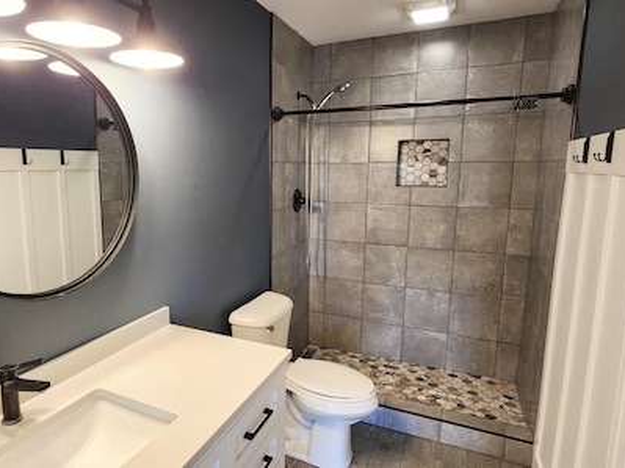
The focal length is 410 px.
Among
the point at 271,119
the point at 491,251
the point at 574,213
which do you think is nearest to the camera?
the point at 574,213

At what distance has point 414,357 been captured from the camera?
3152 millimetres

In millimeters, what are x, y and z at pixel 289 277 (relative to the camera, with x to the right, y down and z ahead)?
(-185, 308, 2882)

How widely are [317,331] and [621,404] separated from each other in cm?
239

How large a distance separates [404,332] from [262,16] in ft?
7.60

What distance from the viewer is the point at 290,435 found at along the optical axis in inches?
90.1

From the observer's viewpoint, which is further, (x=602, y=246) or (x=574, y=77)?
(x=574, y=77)

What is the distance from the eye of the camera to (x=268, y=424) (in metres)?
1.42

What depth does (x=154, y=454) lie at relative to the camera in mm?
918

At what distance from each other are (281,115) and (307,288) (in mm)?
1407

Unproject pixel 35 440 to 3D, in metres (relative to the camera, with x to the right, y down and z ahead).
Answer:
(-0.72, 0.54, 0.96)

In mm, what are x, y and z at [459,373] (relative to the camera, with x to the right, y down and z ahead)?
(987, 971, 3068)

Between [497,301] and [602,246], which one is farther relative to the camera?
[497,301]

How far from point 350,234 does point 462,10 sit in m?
1.54

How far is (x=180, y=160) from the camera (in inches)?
65.8

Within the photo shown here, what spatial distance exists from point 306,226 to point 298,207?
0.73 feet

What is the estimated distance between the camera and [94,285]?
1.29m

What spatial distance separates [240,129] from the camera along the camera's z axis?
84.1 inches

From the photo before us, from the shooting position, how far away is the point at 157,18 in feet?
4.83

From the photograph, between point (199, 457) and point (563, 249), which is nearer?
point (199, 457)

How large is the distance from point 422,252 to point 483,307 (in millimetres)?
521

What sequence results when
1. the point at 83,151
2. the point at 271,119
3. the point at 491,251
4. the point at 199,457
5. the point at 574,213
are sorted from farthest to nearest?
the point at 491,251 > the point at 271,119 > the point at 574,213 > the point at 83,151 > the point at 199,457

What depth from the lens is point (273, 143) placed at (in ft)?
8.28
